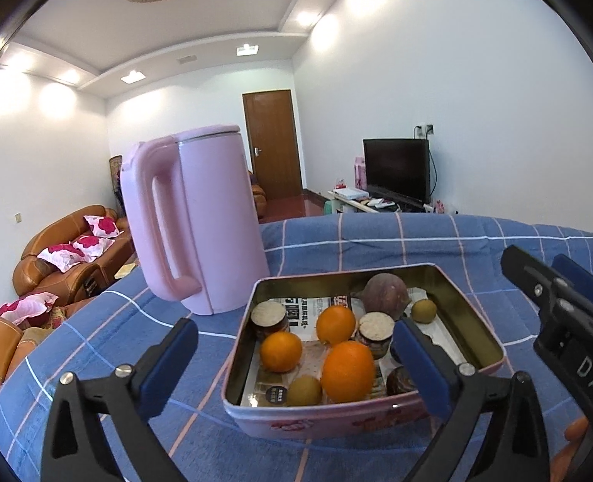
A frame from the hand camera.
Prompt: what is distance of point (252, 143) to the camera
(A) 14.92 meters (B) 3.87 meters (C) 6.06 meters (D) 9.51 meters
Response: B

Prompt: what is distance of point (321, 208) to the camera
(A) 6.80 meters (B) 13.24 meters (C) 3.49 meters (D) 25.78 meters
Response: C

Prompt: what is distance of point (346, 152) to the camera
(A) 2.61 meters (B) 5.09 meters
Response: A

Prompt: what is distance of point (294, 166) to the camera
(A) 2.44 meters (B) 4.22 meters
Response: B

Prompt: what is distance of point (293, 116) to the camera
(A) 3.90 meters (B) 5.47 meters
Response: A

